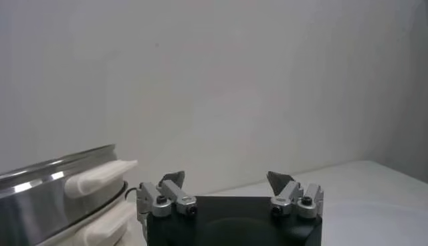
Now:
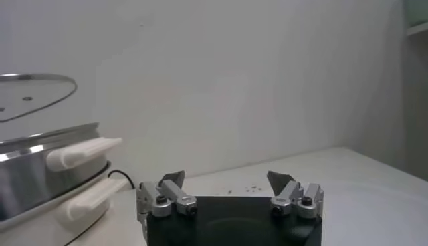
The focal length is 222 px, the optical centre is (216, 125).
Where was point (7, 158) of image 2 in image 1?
[30, 186]
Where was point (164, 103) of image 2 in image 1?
[179, 120]
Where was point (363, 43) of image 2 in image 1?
[382, 51]
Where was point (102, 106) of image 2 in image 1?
[120, 125]
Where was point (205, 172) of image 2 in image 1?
[222, 188]
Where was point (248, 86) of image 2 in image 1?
[262, 100]
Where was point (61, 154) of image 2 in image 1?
[78, 181]
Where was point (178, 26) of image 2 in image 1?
[191, 45]
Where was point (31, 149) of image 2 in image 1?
[52, 176]
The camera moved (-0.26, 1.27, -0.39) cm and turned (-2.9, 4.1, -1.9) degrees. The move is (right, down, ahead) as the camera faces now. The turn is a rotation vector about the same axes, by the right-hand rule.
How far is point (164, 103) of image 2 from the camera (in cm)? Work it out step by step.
Match in image 1: (179, 120)
Lens distortion: small
Without the rotation = (179, 120) rotated by (2.9, -4.1, 1.9) degrees = (163, 107)
Shift in y = 107 - 103 = 4 px, too small to triangulate
Depth ≈ 63.1 cm
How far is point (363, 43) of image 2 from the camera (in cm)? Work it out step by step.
Match in image 1: (382, 51)
Lens distortion: small
Without the rotation = (382, 51) rotated by (2.9, -4.1, 1.9) degrees = (363, 47)
Shift in y = 47 - 43 = 4 px, too small to triangulate
Depth ≈ 59.8 cm
